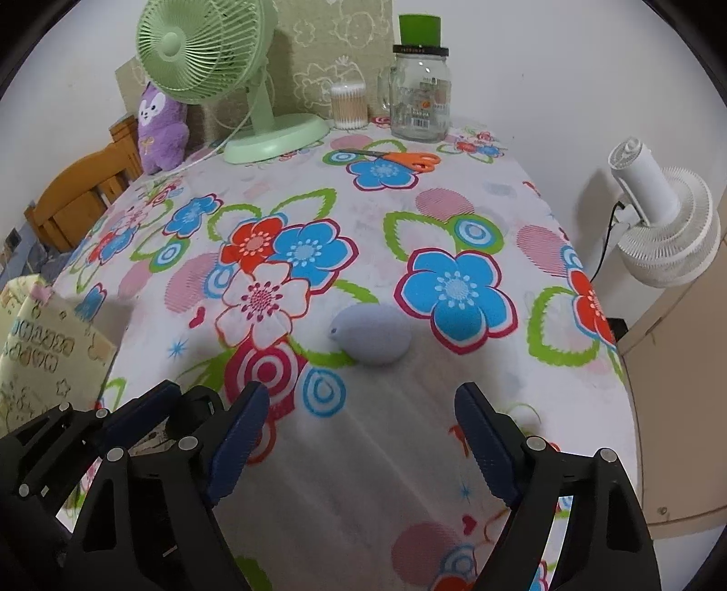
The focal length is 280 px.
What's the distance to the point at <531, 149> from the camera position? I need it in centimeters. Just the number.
40.8
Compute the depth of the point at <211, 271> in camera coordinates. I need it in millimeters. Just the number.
203
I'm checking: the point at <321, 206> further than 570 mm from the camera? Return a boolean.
False
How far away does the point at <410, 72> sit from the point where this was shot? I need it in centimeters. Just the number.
24.9
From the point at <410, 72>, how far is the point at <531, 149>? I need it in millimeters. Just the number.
319
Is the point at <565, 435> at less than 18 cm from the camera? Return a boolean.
True
